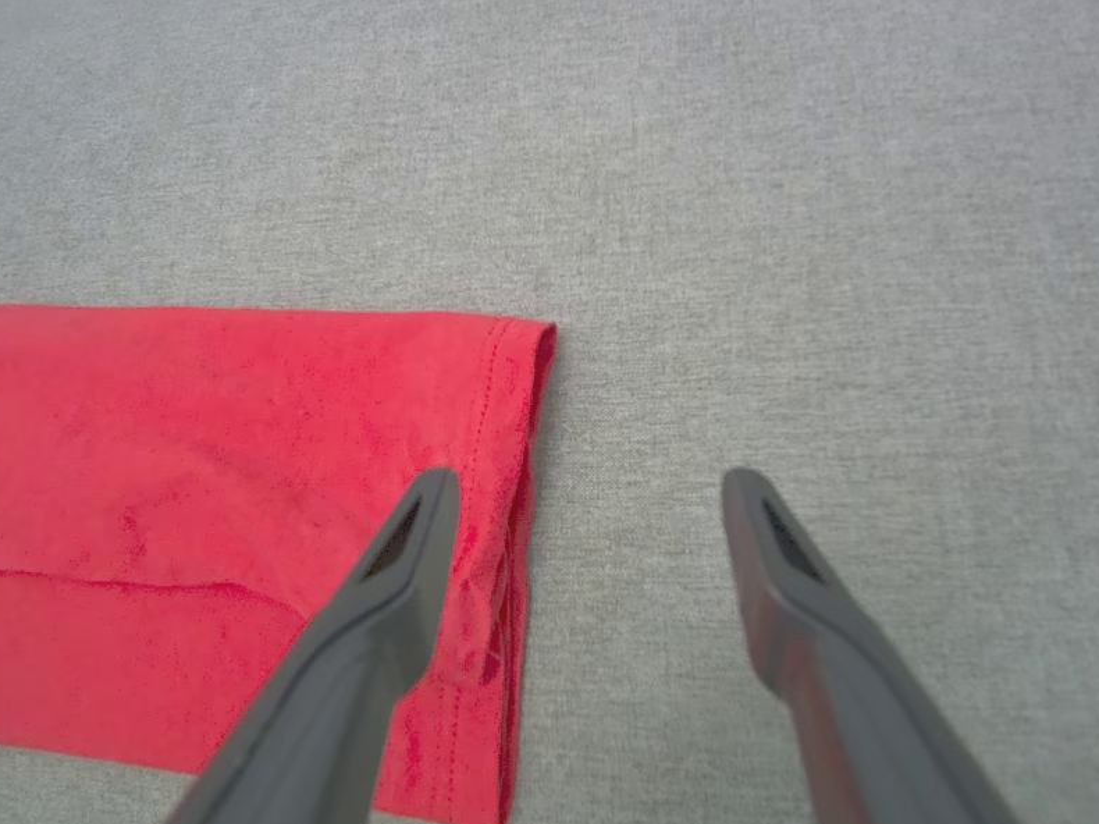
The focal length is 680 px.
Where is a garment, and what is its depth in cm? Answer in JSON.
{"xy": [110, 497], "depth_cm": 21.4}
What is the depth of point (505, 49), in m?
0.260
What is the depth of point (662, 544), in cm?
19.0
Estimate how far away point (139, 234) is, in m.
0.258
